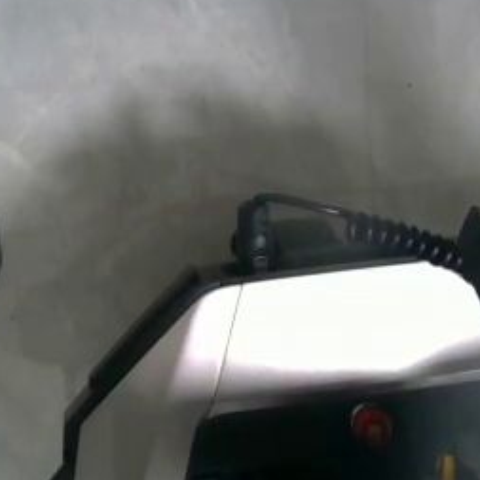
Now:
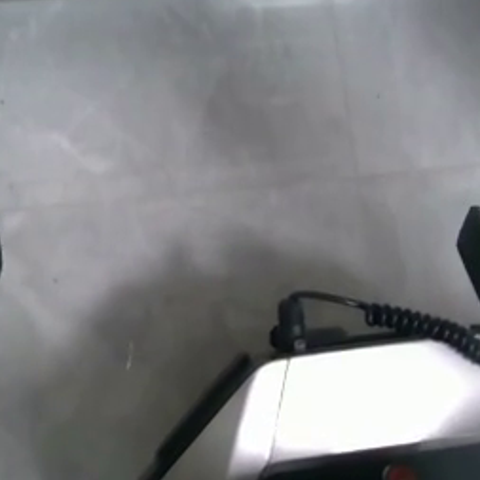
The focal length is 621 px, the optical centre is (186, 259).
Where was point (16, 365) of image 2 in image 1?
out of view
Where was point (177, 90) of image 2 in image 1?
[151, 82]
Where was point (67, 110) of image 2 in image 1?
[13, 113]
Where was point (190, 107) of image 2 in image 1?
[168, 104]
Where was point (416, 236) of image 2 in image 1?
hidden
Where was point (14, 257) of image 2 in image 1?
out of view
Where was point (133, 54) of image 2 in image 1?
[95, 35]
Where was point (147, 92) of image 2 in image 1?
[113, 86]
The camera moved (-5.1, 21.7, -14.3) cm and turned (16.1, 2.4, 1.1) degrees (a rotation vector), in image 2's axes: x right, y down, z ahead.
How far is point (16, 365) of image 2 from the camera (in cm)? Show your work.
In image 1: out of view, so can't triangulate
Depth by eye ≈ 74.7 cm
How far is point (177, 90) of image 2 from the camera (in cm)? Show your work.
In image 1: (151, 82)
Lens distortion: small
Without the rotation = (151, 82) rotated by (-16.1, -2.4, -1.1) degrees = (125, 262)
Parallax in y = 262 − 90 = 172 px
Pixels from centre = 262 − 259 = 3 px
Depth = (focal length × move down − pixels from centre × move ahead) ÷ parallax = (621 × 21.7 − 3 × (-14.3)) ÷ 172 = (13475.7 − (-42.9)) ÷ 172 = 13518.6 ÷ 172 = 78.6 cm
